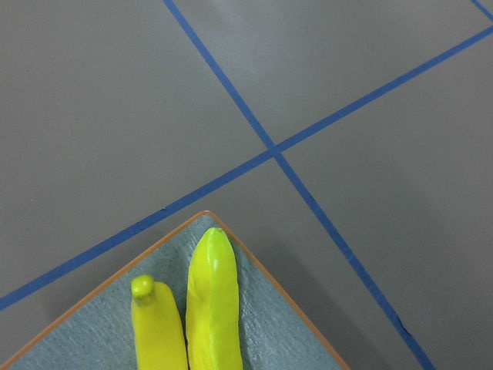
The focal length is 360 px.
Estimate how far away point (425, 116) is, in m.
0.440
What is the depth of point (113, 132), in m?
0.378
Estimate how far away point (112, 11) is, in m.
0.431
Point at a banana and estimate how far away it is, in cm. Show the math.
Pixel: (158, 331)
Opposite edges: (133, 326), (181, 320)
Span in pixels = sqrt((181 - 133)^2 + (326 - 320)^2) = 48 px
Real span: about 3.3 cm
Depth = focal length * real span / span in pixels = 360 * 3.3 / 48 = 24.8 cm
